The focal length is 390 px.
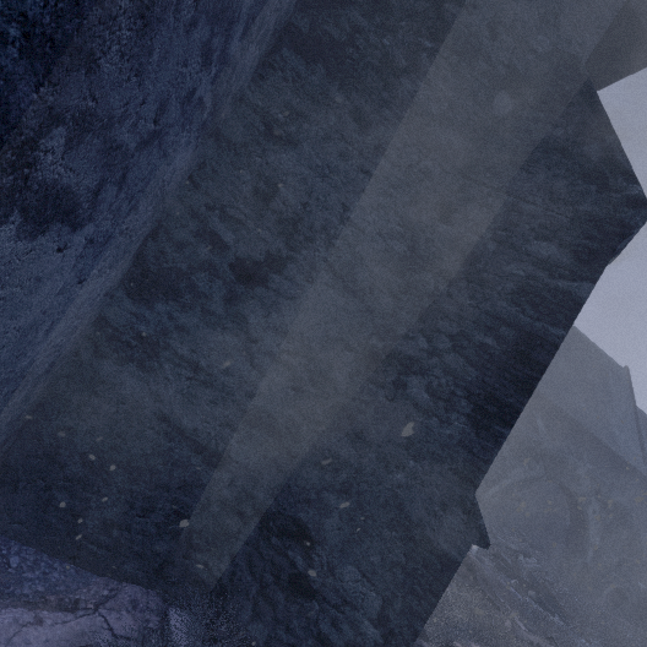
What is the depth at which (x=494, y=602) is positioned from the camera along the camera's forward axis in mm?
7574

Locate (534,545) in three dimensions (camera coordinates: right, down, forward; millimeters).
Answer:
(10794, 11390, 20241)

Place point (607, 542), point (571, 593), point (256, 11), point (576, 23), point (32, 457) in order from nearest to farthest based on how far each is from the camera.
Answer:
point (256, 11) < point (32, 457) < point (576, 23) < point (571, 593) < point (607, 542)

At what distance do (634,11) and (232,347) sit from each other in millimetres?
5121

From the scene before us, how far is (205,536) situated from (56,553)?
3.92 feet

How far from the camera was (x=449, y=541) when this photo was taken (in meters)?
2.99

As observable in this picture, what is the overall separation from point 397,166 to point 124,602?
4.38 metres

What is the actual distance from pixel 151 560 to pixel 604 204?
486cm

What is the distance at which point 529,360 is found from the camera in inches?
125

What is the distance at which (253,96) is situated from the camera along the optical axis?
320 centimetres

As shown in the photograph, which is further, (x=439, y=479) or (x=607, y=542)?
(x=607, y=542)

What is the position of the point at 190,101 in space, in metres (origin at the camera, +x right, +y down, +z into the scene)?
(-0.71, -1.18, 2.08)

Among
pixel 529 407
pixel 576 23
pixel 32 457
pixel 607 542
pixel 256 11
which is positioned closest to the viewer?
pixel 256 11

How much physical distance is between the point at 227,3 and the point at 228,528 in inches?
147

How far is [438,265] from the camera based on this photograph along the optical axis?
3.59m

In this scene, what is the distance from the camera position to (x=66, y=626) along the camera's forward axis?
260cm

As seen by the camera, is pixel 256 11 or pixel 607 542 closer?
pixel 256 11

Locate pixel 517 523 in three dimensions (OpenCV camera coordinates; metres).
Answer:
(10.61, 10.98, 21.65)

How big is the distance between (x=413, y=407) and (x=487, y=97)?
9.61ft

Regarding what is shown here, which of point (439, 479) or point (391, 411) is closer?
point (439, 479)

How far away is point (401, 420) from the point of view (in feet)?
10.9

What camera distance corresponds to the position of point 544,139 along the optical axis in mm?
3574

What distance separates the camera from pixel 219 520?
3.48 metres
